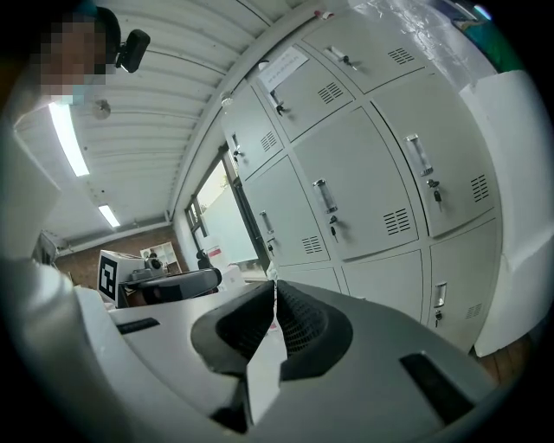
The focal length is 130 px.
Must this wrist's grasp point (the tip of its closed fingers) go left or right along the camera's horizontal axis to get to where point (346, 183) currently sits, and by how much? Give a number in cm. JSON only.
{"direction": "right", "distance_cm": 21.4}

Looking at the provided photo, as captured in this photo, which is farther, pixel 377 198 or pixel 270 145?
pixel 270 145

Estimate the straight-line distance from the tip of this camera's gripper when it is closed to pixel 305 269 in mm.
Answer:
458

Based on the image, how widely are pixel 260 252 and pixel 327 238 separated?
1.494 meters

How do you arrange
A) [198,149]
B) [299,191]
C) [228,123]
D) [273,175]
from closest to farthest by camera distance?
[299,191]
[273,175]
[228,123]
[198,149]

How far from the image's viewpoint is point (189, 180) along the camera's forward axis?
239.2cm

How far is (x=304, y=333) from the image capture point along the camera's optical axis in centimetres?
7.0

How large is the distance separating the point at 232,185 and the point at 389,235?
189.8cm

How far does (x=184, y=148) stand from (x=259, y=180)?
2.288m

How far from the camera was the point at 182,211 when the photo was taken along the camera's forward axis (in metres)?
3.512

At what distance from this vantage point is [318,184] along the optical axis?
15.72 inches

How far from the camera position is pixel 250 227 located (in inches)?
71.73

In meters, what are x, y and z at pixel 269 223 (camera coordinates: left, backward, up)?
(0.032, -0.583, -0.022)

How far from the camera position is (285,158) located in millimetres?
466

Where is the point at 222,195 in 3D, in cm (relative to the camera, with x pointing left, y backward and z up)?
(97.8, -222.2, 41.0)

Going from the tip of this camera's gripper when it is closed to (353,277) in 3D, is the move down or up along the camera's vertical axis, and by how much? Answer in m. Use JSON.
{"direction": "down", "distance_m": 0.152}

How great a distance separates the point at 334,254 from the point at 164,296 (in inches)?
18.21

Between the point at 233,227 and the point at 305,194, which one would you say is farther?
the point at 233,227

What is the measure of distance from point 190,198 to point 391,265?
3.947 meters

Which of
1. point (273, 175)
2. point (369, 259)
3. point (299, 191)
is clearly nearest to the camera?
point (369, 259)

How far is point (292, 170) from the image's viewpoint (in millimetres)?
461

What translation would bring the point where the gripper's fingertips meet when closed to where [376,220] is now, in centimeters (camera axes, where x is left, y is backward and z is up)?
(-29.2, -21.6, 4.9)

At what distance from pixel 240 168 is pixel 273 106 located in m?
0.326

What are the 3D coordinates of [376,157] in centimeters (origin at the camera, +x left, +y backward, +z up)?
(-27.4, -29.1, 16.8)

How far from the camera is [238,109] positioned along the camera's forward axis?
549 millimetres

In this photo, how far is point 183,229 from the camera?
3.399 meters
